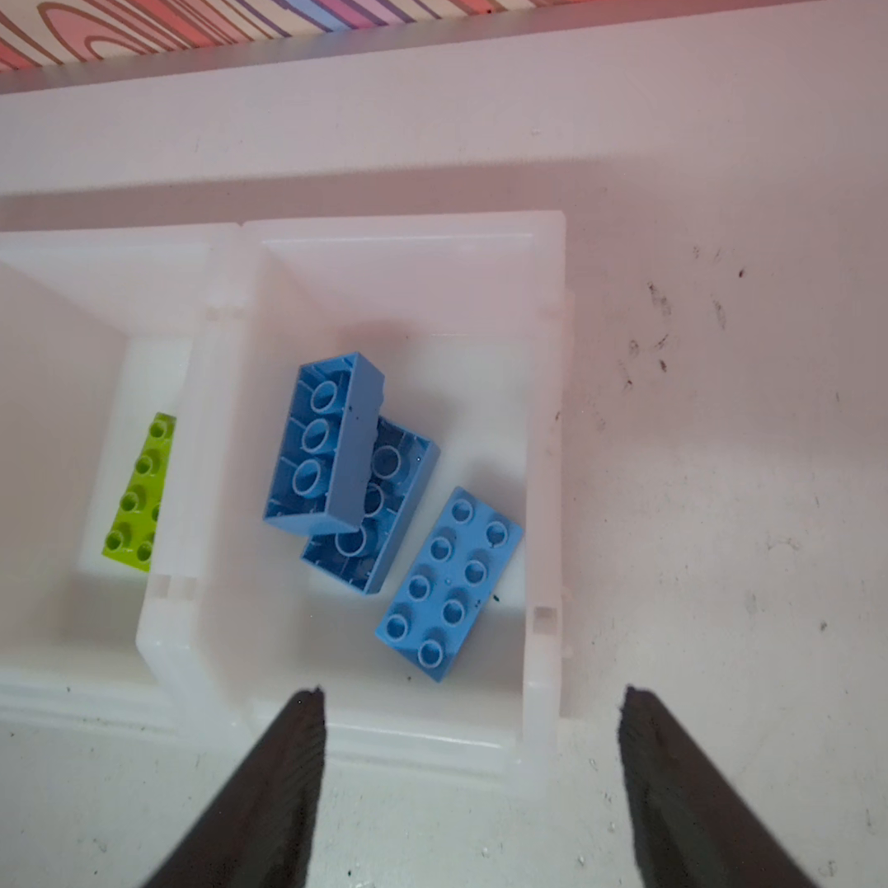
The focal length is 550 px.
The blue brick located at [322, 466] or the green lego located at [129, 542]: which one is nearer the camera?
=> blue brick
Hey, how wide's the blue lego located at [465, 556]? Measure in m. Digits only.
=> 0.031
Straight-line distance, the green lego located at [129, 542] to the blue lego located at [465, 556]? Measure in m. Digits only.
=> 0.149
